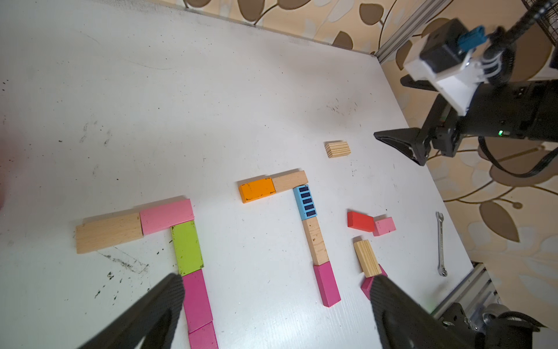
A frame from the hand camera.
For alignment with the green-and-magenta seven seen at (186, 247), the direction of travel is left.
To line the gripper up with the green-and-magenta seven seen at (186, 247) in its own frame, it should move 12.0 cm to the left and 10.7 cm down.
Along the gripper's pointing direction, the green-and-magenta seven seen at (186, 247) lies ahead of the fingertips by 12.3 cm.
